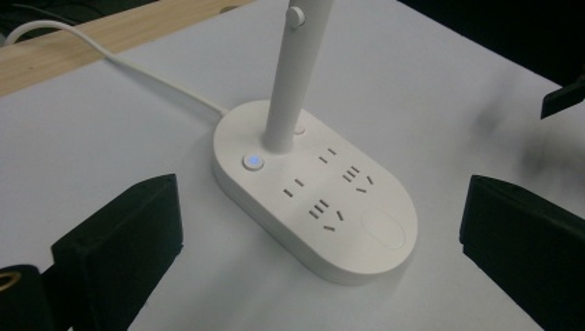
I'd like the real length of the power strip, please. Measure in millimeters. about 172 mm
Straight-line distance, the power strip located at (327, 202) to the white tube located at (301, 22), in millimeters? about 123 mm
